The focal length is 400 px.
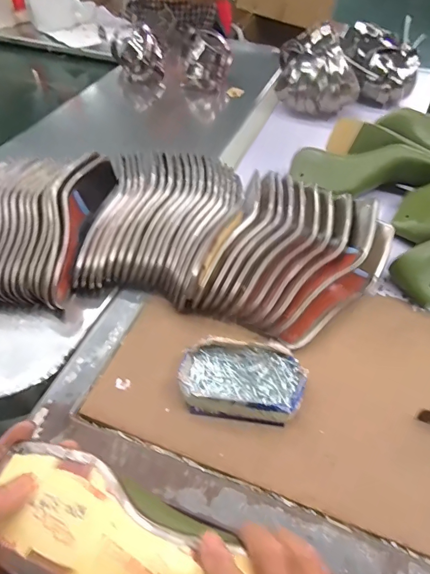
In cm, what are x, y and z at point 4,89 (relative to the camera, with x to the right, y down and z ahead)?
(-66.9, -62.7, 128.4)

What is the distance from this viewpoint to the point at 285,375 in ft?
1.395

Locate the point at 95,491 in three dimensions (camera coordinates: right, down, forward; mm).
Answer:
(-81, 137, 270)

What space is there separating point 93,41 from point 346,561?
4.258 ft

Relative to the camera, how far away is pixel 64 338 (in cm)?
48.8

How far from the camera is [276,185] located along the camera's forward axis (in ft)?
1.813

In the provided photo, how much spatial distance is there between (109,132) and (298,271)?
1048mm

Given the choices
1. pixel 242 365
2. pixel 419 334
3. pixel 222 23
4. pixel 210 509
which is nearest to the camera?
pixel 210 509

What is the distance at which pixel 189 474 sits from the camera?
0.379 m

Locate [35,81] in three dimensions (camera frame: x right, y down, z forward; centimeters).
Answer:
(-57.4, -65.4, 128.8)

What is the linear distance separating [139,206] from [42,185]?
13.4 cm

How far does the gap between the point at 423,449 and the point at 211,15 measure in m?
1.362

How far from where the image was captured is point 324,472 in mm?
381

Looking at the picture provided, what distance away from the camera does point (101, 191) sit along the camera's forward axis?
0.595 m

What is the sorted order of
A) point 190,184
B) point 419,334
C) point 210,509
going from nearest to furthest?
point 210,509
point 419,334
point 190,184

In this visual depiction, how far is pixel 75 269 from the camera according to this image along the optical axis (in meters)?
0.500

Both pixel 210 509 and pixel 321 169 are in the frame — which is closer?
pixel 210 509

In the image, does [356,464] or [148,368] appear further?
[148,368]

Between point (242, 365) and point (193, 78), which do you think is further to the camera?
point (193, 78)

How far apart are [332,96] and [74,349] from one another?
2.179 feet

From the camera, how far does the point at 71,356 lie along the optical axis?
0.465 meters

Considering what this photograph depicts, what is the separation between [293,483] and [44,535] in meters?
0.219

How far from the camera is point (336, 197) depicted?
1.828 feet
